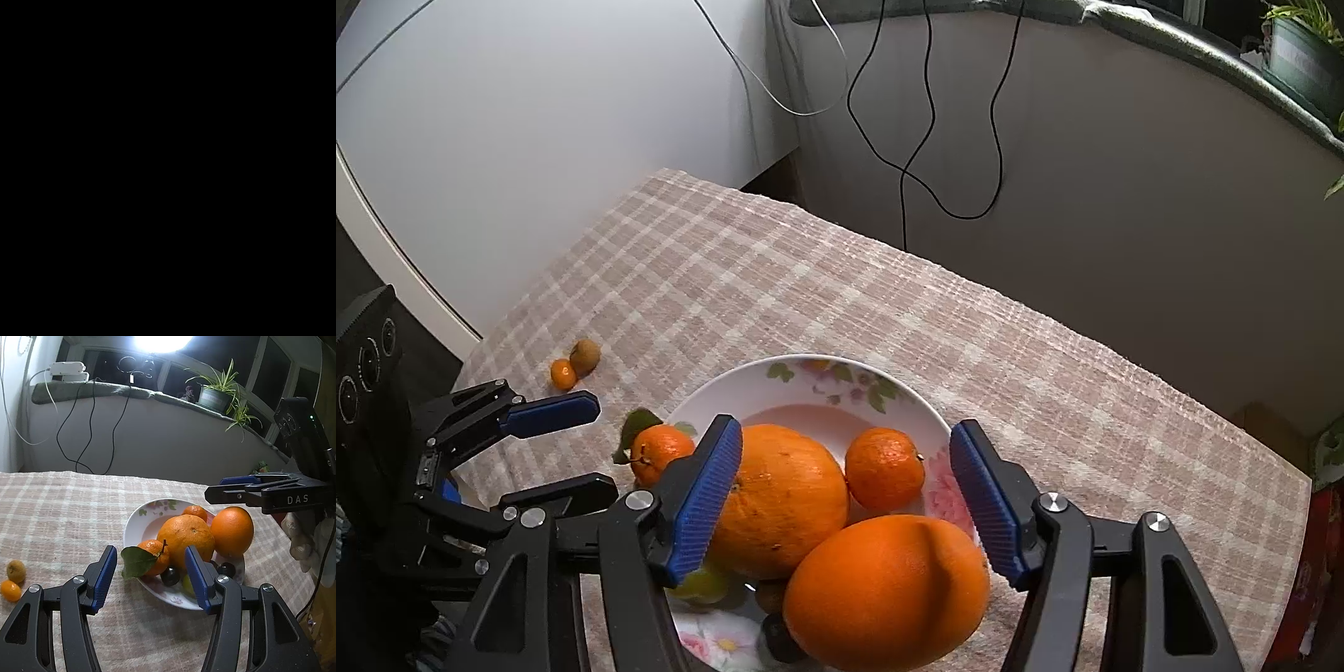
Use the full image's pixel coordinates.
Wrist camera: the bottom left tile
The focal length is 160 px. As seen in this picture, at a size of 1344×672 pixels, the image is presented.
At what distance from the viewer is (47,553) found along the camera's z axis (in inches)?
5.89

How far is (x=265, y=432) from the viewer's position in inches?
66.90

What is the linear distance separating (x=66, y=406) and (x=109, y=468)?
0.31 meters

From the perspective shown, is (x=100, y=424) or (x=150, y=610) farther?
(x=100, y=424)

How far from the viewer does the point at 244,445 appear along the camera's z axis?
73.7 cm

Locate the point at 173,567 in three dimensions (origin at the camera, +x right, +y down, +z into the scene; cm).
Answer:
(0.7, 6.9, 16.6)

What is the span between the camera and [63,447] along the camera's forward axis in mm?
448

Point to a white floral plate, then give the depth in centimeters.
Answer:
(133, 517), 20.6 centimeters

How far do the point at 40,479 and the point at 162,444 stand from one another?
1.553ft

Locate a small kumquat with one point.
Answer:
[10,591]

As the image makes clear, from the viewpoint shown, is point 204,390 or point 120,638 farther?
point 204,390

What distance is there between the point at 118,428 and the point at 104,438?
63 mm

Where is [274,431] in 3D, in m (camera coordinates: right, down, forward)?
(1.499, -0.989, 1.647)

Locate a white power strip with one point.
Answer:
(67, 369)

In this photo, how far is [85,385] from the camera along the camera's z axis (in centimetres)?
35.4

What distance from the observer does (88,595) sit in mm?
65

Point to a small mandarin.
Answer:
(195, 512)

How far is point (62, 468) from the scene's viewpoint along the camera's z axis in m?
0.50

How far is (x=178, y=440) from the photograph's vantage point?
0.61 meters

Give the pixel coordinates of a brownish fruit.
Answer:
(16,571)

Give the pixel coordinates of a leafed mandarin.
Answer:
[154, 556]

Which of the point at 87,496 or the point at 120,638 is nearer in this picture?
the point at 120,638

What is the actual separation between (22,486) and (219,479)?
0.86 meters
